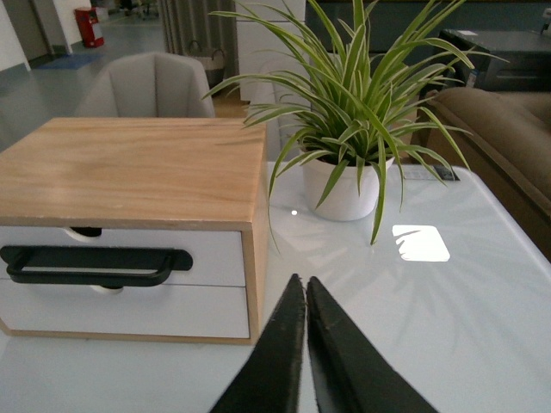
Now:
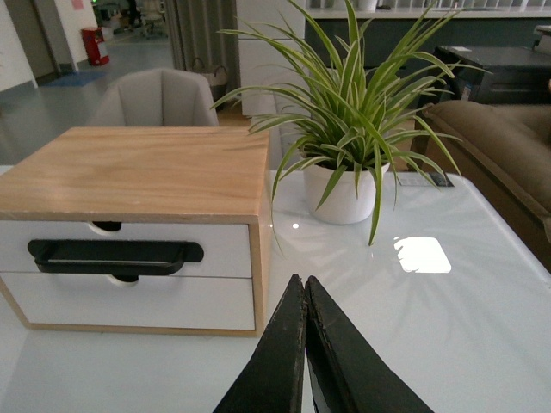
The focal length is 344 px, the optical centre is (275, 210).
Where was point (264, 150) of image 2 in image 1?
[260, 145]
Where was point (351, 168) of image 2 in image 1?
[353, 162]
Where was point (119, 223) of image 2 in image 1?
[99, 229]
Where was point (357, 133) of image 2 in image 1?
[361, 126]
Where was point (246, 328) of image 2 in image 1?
[240, 336]
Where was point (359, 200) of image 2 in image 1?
[361, 197]
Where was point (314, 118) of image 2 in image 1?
[314, 108]
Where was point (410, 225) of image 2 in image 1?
[413, 222]
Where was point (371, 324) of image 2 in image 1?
[372, 331]
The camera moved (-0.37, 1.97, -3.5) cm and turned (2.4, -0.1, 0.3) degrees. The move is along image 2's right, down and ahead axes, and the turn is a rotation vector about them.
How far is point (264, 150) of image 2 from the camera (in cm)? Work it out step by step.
Same point in image 1: (260, 145)
Lens distortion: small
Corrected for the turn = (260, 145) rotated by (-2.4, 0.1, -0.3) degrees = (260, 160)
Parallax in y = 160 - 150 = 10 px
Pixels from centre = 160 - 210 = -50 px
Depth = (focal length · move down - pixels from centre · move ahead) / parallax = (344 · 1.97 - (-50) · (-3.5)) / 10 = (677.68 - 175) / 10 = 502.68 / 10 = 50.3 cm
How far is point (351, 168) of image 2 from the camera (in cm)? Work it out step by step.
Same point in image 1: (353, 162)
Lens distortion: small
Corrected for the turn = (353, 162) rotated by (-2.4, 0.1, -0.3) degrees = (353, 176)
Parallax in y = 176 - 168 = 8 px, too small to triangulate
Estimated depth ≈ 62.2 cm
